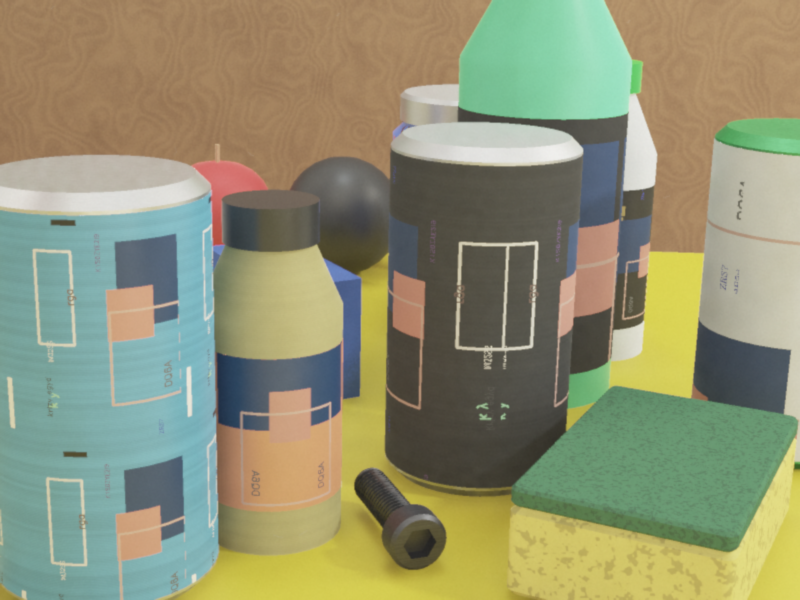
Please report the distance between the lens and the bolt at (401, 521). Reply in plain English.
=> The image puts the bolt at (401, 521) at a depth of 0.387 meters.
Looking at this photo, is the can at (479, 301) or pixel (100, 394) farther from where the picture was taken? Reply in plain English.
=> Of the can at (479, 301) and pixel (100, 394), the one sitting further away is the can at (479, 301).
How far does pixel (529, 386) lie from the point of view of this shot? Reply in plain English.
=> The camera is separated from pixel (529, 386) by 0.433 meters.
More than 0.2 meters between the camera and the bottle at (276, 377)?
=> Yep
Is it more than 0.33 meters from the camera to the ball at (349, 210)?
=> Yep
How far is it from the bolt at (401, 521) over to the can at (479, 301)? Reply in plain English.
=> The actual distance between the bolt at (401, 521) and the can at (479, 301) is close to 0.079 meters.
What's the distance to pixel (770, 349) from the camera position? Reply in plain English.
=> The z-distance from the camera to pixel (770, 349) is 0.460 meters.
